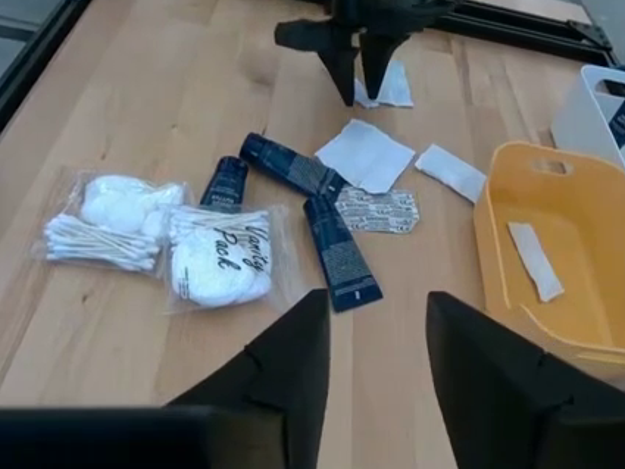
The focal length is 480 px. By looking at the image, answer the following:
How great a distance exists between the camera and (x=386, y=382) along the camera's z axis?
362 mm

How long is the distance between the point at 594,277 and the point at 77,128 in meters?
0.516

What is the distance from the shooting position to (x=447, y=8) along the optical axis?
51.2cm

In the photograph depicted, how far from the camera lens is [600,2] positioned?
2.932 meters

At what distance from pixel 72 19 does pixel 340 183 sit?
376 millimetres

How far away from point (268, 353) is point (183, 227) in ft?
1.029

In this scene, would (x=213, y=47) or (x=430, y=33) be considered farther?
(x=430, y=33)

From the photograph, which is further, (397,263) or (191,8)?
(191,8)

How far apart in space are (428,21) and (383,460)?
1.367ft

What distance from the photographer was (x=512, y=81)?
2.101 feet

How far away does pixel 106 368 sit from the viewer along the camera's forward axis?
0.337 meters

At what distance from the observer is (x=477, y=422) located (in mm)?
77

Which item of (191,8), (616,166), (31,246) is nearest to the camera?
(31,246)

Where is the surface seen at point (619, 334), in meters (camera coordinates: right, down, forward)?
(0.272, 0.088, 0.406)

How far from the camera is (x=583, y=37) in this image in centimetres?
71.8

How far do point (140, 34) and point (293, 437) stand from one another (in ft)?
1.956

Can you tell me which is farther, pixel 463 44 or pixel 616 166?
pixel 463 44

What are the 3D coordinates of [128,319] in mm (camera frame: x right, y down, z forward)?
(-135, 63, 360)

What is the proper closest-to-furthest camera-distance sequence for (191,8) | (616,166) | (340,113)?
1. (616,166)
2. (340,113)
3. (191,8)

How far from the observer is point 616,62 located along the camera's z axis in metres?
0.693

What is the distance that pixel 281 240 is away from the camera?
42.4 cm

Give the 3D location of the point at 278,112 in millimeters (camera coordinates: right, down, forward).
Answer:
(-36, -133, 523)

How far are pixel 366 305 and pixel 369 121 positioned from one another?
0.236m
